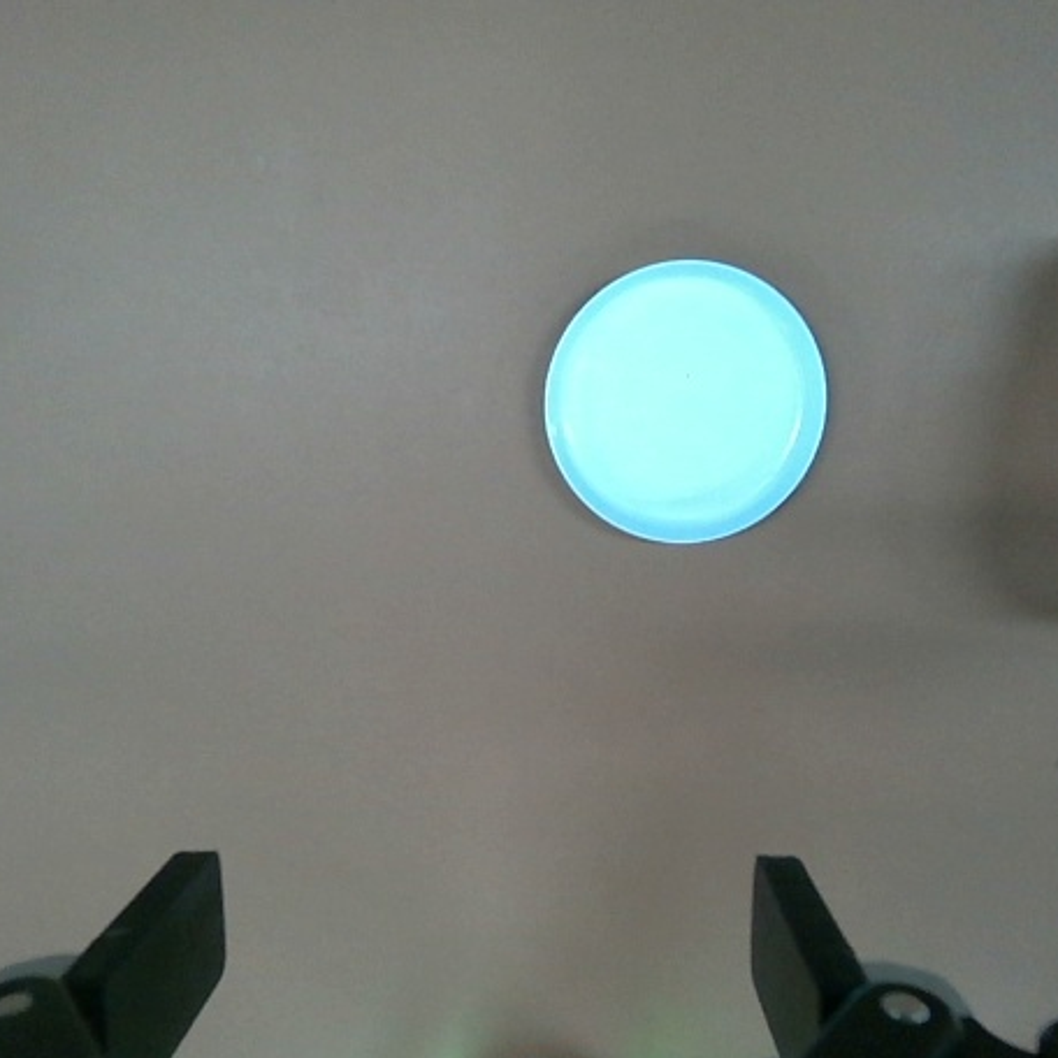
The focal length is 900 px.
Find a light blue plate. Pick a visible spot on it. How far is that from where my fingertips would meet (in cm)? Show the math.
Where the fingertips would meet: pixel (486, 906), depth ≈ 16.4 cm
Light blue plate: pixel (687, 372), depth ≈ 60.1 cm
Forward = object depth - fingertip depth = 60.1 - 16.4 = 43.7 cm
Right of the fingertips ≈ 10.7 cm
Down from the fingertips ≈ -19.2 cm
Total distance = √(forward² + right² + down²) = √(43.7² + 10.7² + (-19.2)²) = 48.9 cm
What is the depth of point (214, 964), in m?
0.15
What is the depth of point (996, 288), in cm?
58.5
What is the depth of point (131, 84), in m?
0.59
